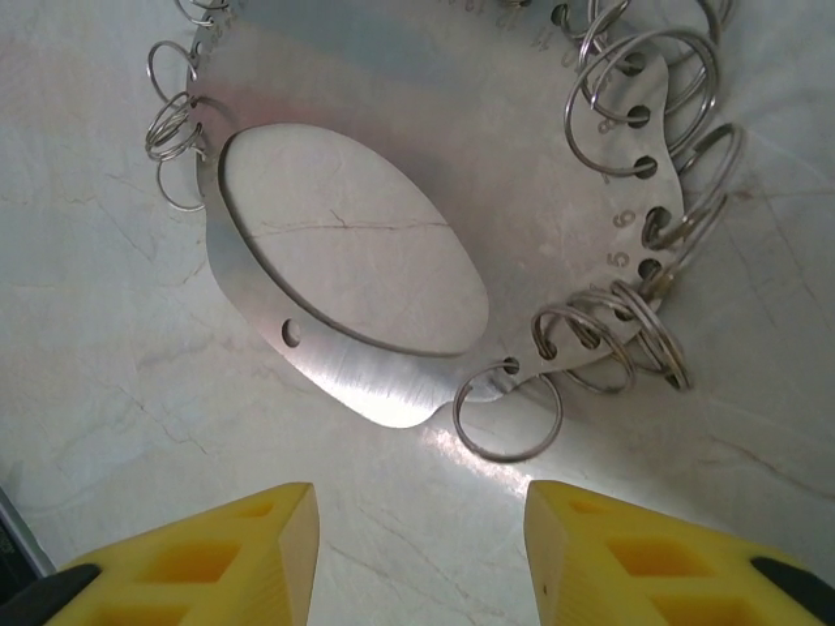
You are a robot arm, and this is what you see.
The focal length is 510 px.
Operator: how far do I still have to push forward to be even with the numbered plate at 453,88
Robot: Around 2.6 in
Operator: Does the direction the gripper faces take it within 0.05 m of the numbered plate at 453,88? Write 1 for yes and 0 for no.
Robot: 0
